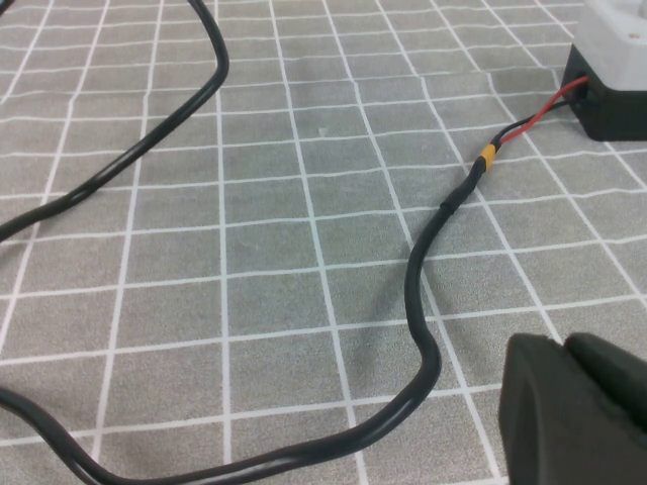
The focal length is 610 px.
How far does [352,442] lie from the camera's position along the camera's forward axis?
0.686ft

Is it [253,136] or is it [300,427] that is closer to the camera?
[300,427]

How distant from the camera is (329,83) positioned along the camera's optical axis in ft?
1.439

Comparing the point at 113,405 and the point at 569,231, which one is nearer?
the point at 113,405

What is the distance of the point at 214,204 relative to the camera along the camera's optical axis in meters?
0.344

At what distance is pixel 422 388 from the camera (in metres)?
0.223

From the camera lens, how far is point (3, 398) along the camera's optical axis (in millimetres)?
247

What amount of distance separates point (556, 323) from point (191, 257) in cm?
17.7

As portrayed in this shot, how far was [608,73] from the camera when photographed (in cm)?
35.6

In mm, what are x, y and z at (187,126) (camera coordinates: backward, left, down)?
(-402, 90, -79)

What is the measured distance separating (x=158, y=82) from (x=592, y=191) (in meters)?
0.302

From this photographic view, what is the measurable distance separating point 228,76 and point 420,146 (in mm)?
162

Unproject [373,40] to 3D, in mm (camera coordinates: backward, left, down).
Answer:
(-483, -37, -163)

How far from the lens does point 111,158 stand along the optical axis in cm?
37.9

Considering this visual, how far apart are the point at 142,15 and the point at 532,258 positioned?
40.6cm

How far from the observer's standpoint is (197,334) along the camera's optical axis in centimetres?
27.7

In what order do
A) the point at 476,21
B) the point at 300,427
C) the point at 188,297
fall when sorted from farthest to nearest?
1. the point at 476,21
2. the point at 188,297
3. the point at 300,427

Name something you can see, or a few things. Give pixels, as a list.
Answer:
- black cable (414,304)
